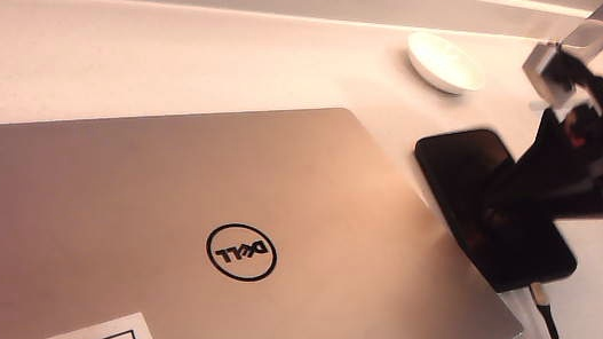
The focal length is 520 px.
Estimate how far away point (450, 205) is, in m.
0.421
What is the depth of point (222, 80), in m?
0.424
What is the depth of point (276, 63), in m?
0.476
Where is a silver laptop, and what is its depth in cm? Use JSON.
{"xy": [287, 270], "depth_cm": 29.5}
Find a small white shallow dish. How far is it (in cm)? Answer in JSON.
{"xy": [445, 65], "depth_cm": 61.7}
